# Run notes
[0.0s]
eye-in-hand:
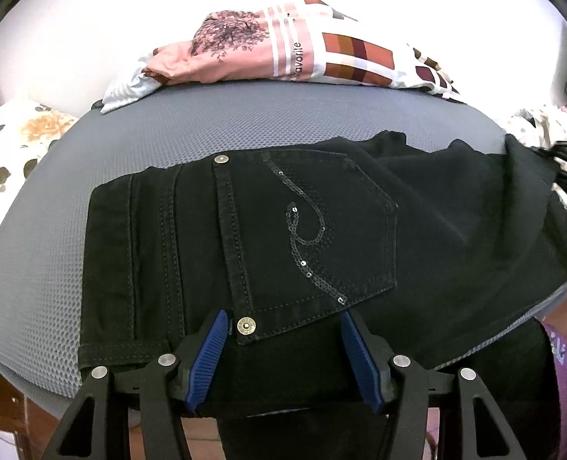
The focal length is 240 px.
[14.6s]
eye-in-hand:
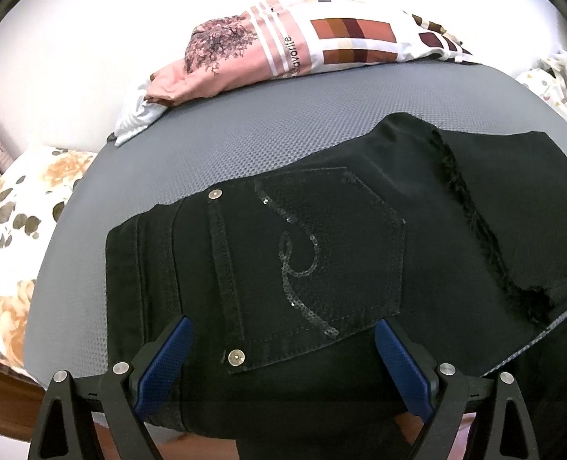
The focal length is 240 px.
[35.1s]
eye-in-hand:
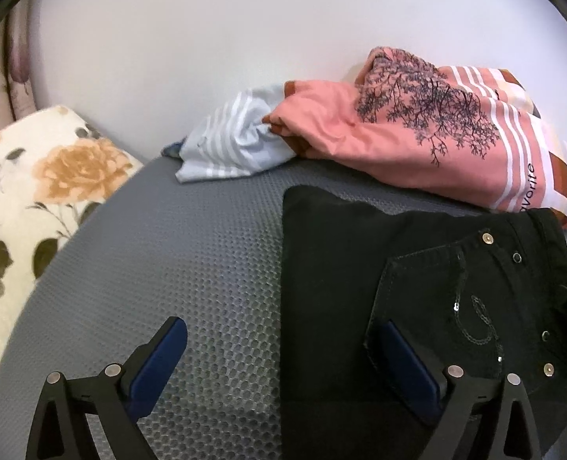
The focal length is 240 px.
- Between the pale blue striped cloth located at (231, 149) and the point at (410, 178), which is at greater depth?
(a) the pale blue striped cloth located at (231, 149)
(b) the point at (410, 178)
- a
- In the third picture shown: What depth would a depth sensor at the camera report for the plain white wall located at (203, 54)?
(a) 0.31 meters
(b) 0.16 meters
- a
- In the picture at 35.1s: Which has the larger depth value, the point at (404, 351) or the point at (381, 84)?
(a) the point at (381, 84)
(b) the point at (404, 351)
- a
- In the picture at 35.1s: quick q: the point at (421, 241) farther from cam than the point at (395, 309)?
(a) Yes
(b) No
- a
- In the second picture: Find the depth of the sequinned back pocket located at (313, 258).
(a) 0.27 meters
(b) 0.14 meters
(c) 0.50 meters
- b
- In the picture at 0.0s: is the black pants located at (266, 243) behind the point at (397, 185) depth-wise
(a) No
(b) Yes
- a
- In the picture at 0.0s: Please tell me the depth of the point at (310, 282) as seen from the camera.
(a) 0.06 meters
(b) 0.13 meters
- b
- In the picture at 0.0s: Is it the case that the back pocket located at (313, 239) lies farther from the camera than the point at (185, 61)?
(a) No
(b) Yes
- a
